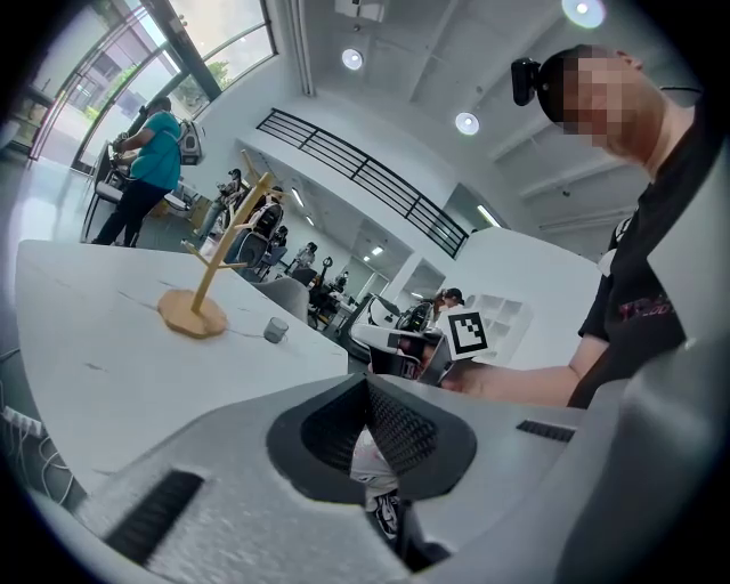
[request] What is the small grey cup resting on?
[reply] The white marble-patterned table
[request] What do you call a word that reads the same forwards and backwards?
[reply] A palindrome
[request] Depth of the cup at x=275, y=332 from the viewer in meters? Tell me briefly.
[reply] 0.42 m from the camera.
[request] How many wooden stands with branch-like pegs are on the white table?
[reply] There is one wooden stand on the table.
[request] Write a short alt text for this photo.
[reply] A fisheye view of a bright, high-ceilinged room where a person in a black shirt works beside a white table.
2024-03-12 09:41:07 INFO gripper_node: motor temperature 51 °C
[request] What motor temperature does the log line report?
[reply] The log line reports a motor temperature of 51 °C.
